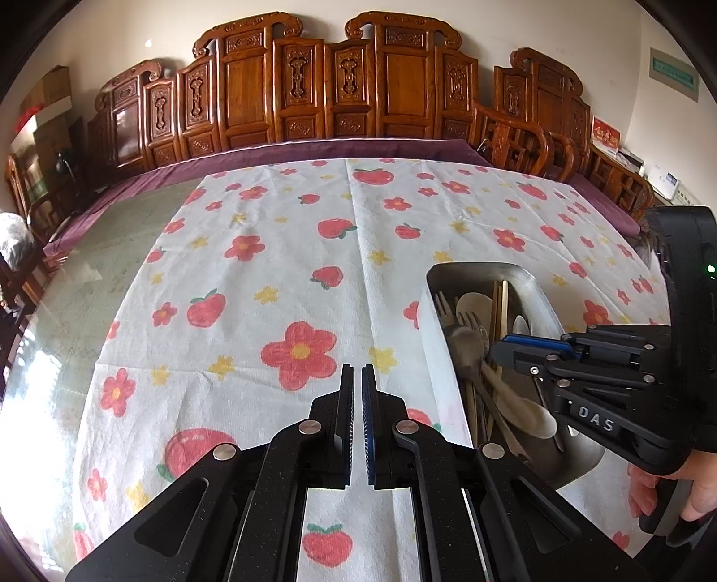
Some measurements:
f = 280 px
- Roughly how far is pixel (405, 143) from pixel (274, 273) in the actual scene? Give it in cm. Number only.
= 94.5
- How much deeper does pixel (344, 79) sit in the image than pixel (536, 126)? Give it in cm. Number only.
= 27.9
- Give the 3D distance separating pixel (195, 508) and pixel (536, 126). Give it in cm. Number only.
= 102.0
